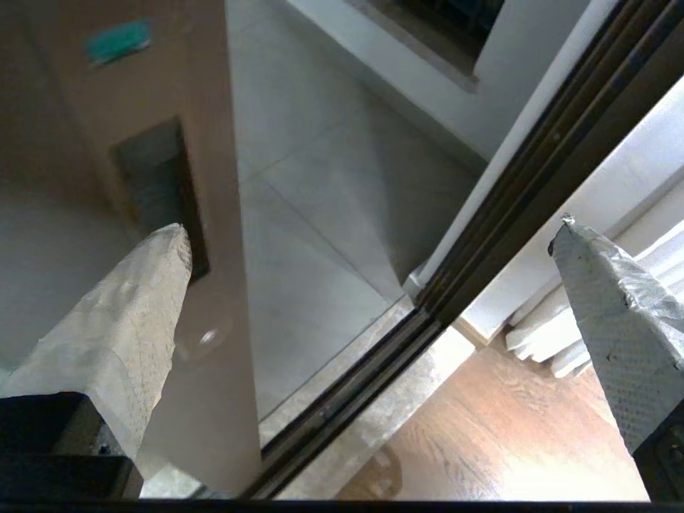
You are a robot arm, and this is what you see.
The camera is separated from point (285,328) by 122 cm.
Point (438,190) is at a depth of 152 cm.
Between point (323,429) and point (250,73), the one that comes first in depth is point (323,429).
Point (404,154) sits 156 cm from the camera.
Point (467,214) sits 98 cm from the camera.
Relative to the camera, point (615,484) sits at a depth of 115 cm.
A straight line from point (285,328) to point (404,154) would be 73 cm long.
